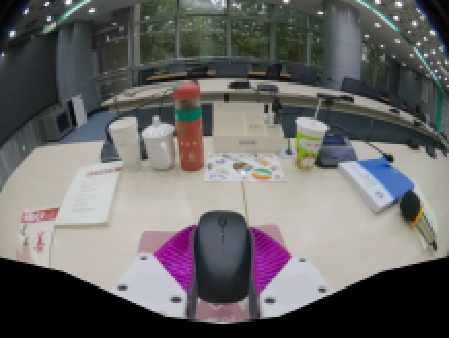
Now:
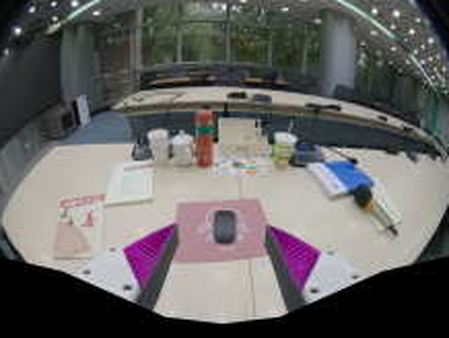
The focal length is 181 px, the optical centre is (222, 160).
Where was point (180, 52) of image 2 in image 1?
[179, 48]
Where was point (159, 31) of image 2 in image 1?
[159, 30]
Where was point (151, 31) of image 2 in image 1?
[150, 30]
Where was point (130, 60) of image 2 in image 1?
[128, 58]
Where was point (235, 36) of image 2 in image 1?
[236, 32]
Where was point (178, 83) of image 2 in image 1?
[175, 78]
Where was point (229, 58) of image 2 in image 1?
[231, 53]
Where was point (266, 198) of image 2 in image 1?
[289, 222]
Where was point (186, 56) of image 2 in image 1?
[186, 54]
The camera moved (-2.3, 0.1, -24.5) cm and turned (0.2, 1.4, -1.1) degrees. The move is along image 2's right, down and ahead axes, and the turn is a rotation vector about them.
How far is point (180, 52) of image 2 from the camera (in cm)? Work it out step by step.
In image 1: (179, 48)
Lens distortion: too large to triangulate
Depth by eye ≈ 424.8 cm
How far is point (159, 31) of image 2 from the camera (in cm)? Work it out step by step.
In image 1: (159, 30)
Lens distortion: too large to triangulate
Depth by eye ≈ 382.4 cm
